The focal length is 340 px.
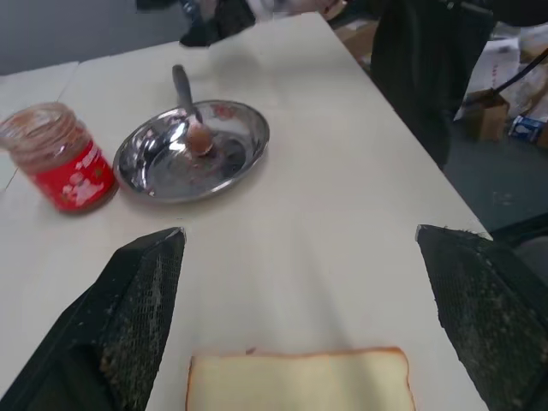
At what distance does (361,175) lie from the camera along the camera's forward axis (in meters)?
0.27

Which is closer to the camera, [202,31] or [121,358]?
[121,358]

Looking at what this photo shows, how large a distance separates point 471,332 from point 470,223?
6.94 inches

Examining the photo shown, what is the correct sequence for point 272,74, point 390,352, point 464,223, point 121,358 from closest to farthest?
1. point 121,358
2. point 390,352
3. point 464,223
4. point 272,74

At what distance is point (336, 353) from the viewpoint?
179 millimetres

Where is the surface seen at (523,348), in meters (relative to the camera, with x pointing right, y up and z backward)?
(0.045, -0.025, -0.060)

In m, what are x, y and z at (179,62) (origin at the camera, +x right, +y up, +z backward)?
(-0.131, 0.202, -0.465)

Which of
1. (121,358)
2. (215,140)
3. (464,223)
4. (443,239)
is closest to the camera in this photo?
(121,358)

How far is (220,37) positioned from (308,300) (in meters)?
0.29

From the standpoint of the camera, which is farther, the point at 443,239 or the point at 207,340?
the point at 207,340

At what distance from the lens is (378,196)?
254 mm

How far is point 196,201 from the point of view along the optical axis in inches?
11.05

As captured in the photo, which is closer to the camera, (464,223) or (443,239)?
(443,239)

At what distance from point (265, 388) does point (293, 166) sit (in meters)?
0.18

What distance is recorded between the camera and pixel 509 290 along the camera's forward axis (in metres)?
0.06

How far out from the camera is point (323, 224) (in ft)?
0.80

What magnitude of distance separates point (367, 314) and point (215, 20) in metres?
0.32

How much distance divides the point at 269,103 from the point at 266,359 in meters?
0.27

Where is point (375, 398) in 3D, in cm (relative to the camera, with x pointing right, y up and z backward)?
(4.8, -9.0, -15.8)

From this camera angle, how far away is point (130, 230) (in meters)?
0.27

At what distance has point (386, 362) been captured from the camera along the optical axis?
0.17 metres

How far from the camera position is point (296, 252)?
0.23m

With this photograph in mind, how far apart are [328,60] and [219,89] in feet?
0.48
